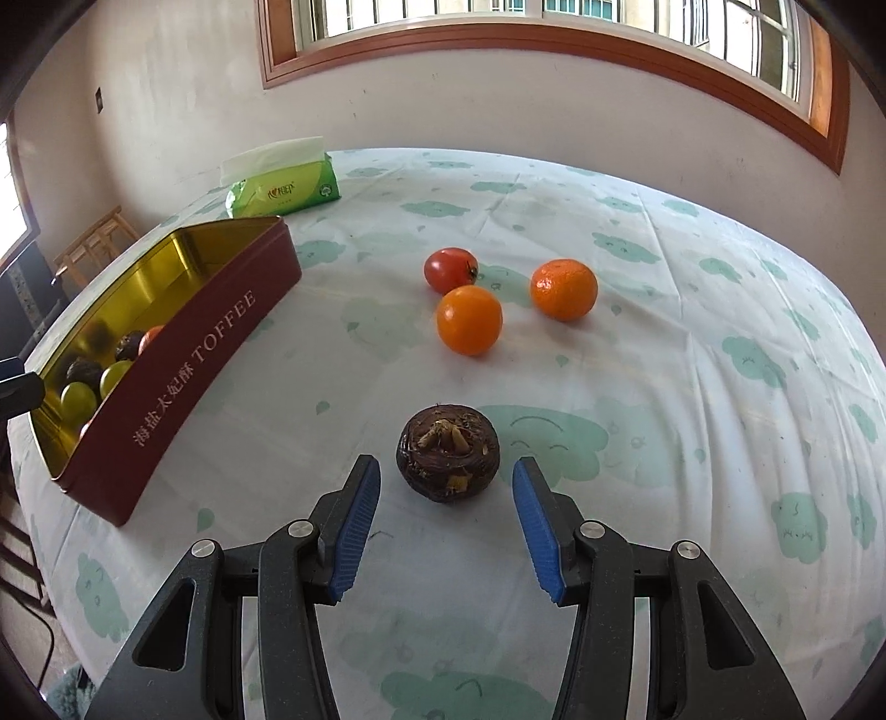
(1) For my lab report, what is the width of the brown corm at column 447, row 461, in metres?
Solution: 0.039 m.
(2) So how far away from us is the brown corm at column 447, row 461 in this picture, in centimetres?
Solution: 11.9 cm.
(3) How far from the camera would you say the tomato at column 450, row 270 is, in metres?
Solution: 0.199 m.
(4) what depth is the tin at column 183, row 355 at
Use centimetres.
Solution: 15.0 cm.
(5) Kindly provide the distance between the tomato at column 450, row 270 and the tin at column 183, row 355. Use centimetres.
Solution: 16.6 cm.
